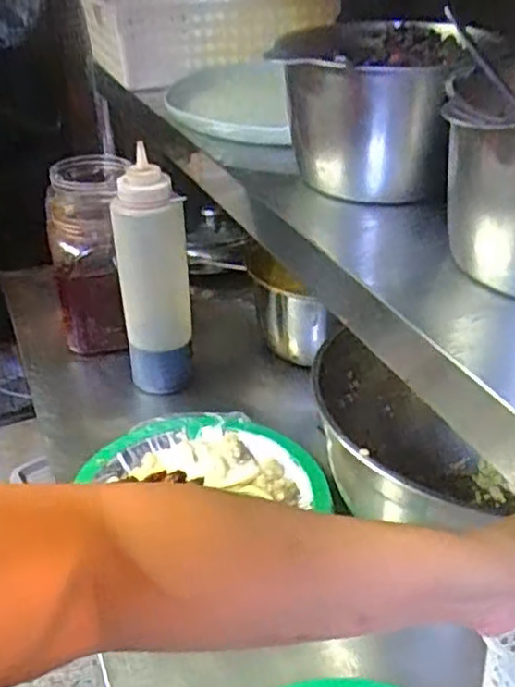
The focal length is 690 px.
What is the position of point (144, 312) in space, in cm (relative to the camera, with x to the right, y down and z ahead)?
(-14.3, -3.5, 88.1)

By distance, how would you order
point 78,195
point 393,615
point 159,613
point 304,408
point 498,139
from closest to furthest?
point 159,613 < point 393,615 < point 498,139 < point 304,408 < point 78,195

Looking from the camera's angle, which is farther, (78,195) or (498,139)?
(78,195)

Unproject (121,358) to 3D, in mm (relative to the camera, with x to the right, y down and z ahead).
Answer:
(-176, 22, 893)

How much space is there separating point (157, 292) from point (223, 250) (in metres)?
0.270

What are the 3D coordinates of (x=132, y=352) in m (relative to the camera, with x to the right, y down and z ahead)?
(-0.152, 0.014, 0.841)

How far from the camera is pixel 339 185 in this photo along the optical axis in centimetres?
58.3

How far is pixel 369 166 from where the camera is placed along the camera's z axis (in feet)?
1.852

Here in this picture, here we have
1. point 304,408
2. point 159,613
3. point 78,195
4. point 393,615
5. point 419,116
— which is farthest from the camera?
point 78,195

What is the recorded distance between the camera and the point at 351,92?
53.0 cm

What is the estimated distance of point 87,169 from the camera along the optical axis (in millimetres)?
1066

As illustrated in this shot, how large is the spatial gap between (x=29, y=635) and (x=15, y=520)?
51mm

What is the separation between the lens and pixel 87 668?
4.325 feet

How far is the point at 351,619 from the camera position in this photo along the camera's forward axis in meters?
0.348

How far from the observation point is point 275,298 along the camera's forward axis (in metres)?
0.877

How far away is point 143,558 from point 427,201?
1.202 feet

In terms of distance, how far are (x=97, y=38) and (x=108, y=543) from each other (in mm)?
833

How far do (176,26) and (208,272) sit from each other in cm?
33.6

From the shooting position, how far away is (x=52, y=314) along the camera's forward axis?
3.075ft

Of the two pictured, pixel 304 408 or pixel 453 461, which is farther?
pixel 304 408

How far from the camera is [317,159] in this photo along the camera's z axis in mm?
580

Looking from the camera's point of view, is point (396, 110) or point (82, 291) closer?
point (396, 110)

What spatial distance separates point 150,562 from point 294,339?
607 mm
